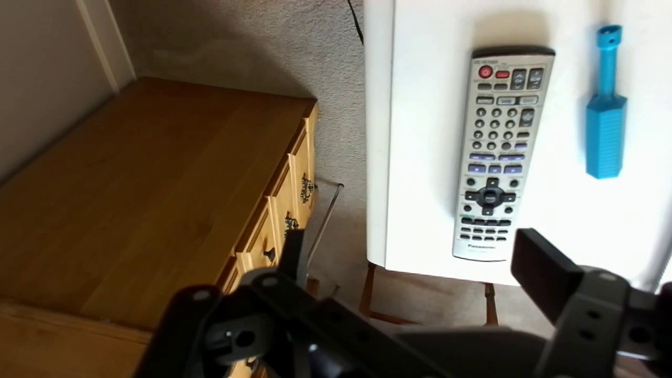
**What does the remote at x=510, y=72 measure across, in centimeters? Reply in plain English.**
To grasp the remote at x=510, y=72, the gripper must open about 5.0 centimeters.

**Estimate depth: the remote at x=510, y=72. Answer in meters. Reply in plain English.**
The distance from the camera to the remote at x=510, y=72 is 0.248 meters.

